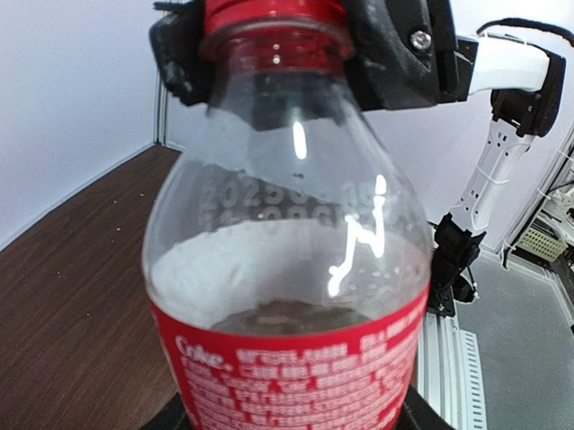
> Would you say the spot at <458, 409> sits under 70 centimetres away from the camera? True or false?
True.
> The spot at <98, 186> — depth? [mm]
550 millimetres.
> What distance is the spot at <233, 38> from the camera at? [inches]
1.9 inches.
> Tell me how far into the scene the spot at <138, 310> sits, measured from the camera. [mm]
366 millimetres.
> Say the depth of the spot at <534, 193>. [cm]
59.2 centimetres.
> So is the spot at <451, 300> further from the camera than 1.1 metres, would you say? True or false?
False.
